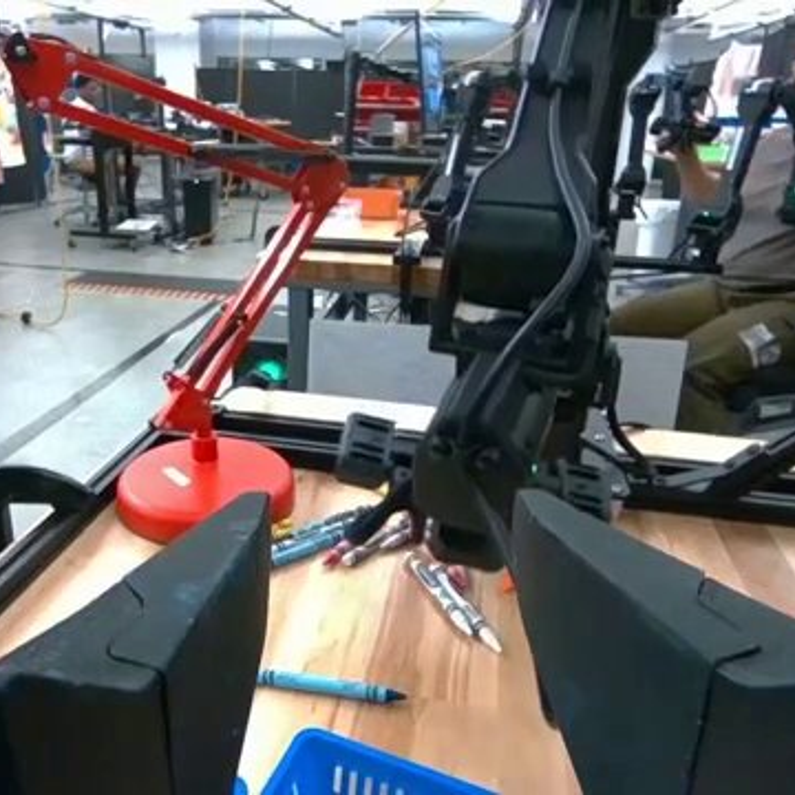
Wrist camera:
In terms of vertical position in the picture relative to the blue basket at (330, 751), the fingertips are further up.
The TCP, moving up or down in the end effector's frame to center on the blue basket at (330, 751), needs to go 0.194 m down.
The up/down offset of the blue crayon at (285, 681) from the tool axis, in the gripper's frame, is 0.238 m down.
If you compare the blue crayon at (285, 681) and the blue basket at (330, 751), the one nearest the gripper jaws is the blue basket.
